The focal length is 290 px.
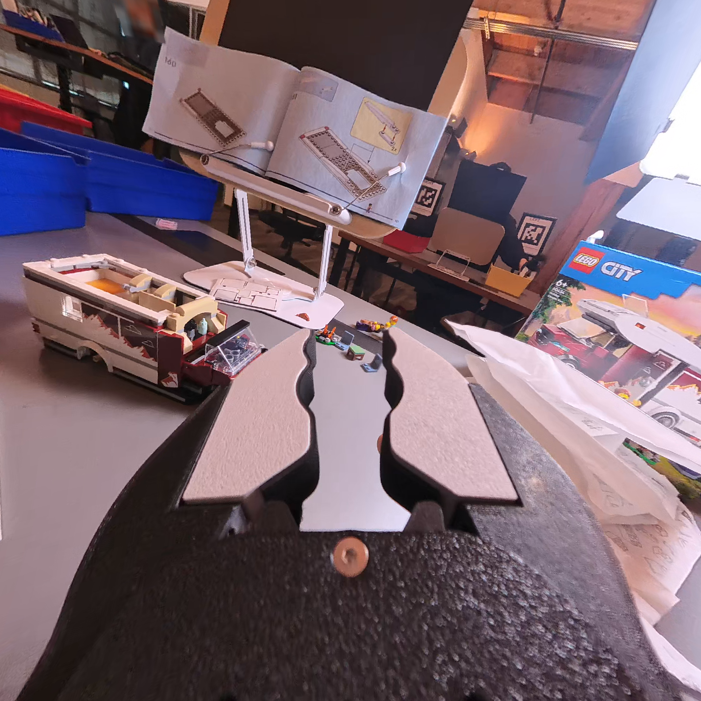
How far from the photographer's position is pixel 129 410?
0.708ft

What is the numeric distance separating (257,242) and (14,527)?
3981 millimetres

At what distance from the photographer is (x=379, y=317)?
550 millimetres

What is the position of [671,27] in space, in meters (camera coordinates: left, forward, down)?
(-0.300, 0.275, -0.303)

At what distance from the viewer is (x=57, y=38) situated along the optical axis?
2.397 metres

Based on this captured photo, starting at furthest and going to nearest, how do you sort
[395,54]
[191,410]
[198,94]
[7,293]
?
[198,94] → [395,54] → [7,293] → [191,410]

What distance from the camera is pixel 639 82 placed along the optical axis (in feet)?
1.029

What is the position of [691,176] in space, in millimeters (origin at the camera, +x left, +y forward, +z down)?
(-453, 391, -231)

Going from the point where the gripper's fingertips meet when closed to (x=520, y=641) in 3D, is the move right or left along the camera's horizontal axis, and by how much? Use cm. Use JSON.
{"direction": "right", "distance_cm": 2.4}

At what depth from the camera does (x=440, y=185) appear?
251.8 centimetres

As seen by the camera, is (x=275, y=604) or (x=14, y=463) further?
(x=14, y=463)

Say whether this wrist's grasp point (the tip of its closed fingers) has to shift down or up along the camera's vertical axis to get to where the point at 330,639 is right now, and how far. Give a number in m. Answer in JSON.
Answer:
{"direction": "down", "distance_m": 0.049}

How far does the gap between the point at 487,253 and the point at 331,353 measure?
57.91 inches

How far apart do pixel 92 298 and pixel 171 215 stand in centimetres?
58.5

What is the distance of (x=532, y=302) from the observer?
1577 millimetres

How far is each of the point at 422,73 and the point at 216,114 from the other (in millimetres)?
253

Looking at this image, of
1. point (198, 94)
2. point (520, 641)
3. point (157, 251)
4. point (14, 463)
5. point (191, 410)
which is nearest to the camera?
point (520, 641)

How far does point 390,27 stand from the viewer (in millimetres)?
328

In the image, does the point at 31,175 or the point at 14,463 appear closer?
the point at 14,463

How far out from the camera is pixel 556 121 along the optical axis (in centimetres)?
418.7

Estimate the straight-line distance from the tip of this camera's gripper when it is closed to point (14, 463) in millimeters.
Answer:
201

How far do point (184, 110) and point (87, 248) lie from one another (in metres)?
0.232

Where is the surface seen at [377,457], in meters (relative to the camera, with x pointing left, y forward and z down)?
(-0.023, 0.251, 0.091)

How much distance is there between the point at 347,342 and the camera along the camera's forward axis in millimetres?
404

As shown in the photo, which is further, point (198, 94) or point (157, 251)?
point (157, 251)

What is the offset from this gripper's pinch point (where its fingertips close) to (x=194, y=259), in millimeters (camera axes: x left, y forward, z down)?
(272, 370, -151)

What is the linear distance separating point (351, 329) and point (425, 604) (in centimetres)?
42.3
